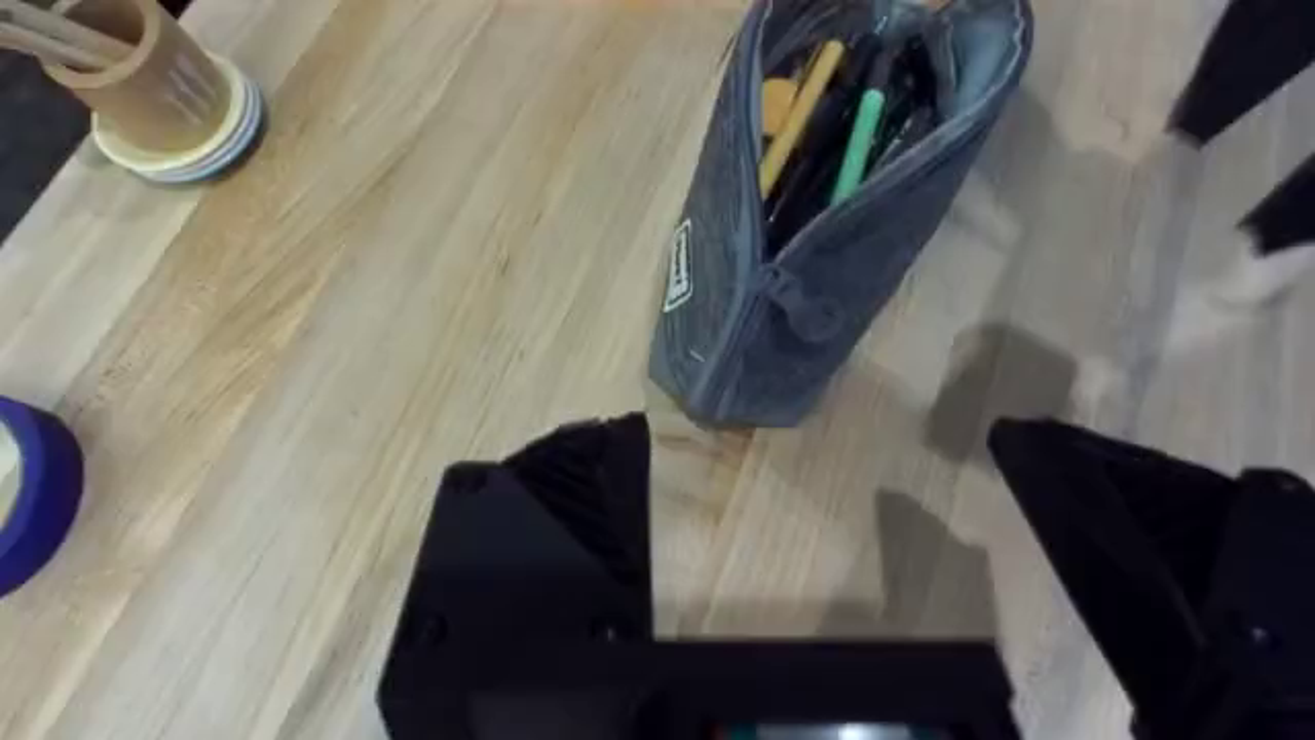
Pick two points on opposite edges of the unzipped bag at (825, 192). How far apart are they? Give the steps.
True size ~ 10.2 cm
Edge pixels: (707, 127), (923, 246)
Size in pixels = sqrt((923 - 707)**2 + (246 - 127)**2) = 247 px
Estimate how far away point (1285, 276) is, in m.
0.353
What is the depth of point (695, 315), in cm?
30.5
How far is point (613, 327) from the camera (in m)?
0.363
